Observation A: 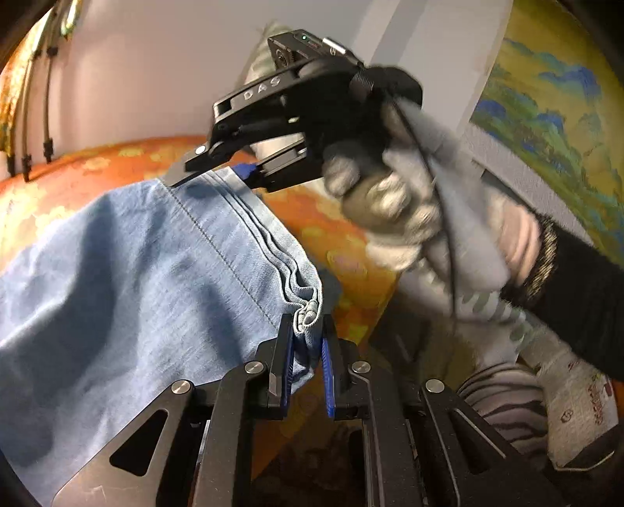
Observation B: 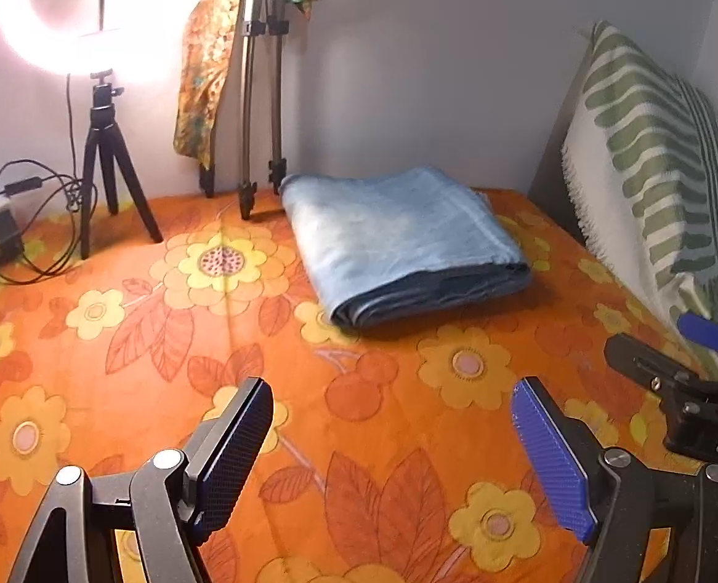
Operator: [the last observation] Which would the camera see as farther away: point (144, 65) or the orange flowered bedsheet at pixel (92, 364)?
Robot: point (144, 65)
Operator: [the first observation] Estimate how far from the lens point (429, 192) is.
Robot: roughly 12.3cm
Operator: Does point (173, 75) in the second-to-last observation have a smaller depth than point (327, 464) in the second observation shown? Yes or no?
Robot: no
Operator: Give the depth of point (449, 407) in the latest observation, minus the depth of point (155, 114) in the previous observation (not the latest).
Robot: -13.0cm
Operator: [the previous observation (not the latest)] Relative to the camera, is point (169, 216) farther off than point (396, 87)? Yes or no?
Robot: yes
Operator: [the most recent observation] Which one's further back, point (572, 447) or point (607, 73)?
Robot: point (607, 73)
